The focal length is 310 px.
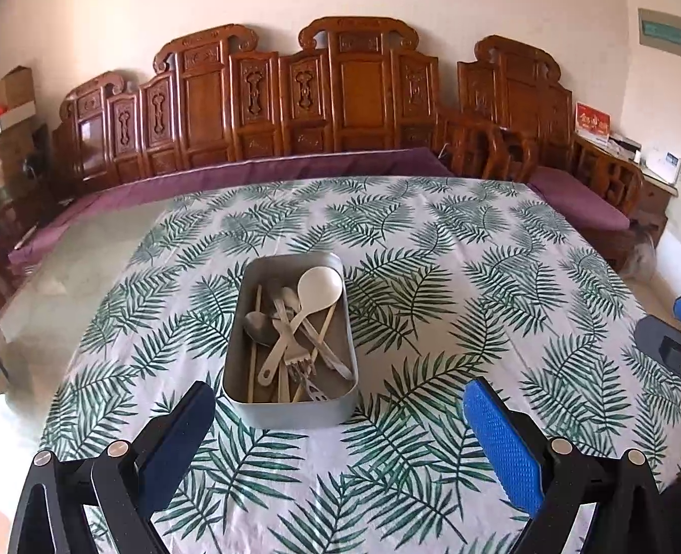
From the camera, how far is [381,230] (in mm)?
541

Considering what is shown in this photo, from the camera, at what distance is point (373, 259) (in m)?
0.474

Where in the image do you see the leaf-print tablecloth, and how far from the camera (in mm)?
(442, 305), 394 mm

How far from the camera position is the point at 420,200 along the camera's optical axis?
639 millimetres

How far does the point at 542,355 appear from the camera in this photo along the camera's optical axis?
1.051 ft

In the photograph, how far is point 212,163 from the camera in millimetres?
1283

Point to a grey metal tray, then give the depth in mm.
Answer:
[260,414], 245 mm

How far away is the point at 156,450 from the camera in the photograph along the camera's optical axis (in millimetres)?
66

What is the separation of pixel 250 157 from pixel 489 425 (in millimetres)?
1411

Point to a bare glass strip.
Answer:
(63,280)

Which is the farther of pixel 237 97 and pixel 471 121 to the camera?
pixel 237 97

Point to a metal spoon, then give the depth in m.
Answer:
[260,328], 0.340 m

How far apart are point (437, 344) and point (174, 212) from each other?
63.0 centimetres

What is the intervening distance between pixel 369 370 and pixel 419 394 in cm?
6.0

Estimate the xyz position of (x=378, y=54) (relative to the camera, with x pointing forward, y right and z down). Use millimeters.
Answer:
(1100, 163, -972)

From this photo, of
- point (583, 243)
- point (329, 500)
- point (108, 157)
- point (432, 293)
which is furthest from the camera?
point (108, 157)

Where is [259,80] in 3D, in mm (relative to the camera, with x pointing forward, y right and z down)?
(1136, -352, -866)

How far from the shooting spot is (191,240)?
54.4 centimetres

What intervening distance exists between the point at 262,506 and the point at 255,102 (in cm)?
140.0

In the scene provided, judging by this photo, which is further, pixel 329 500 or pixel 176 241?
pixel 176 241

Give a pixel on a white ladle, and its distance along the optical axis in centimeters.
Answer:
[318,287], 38.5 centimeters

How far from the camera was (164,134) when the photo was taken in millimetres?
1199
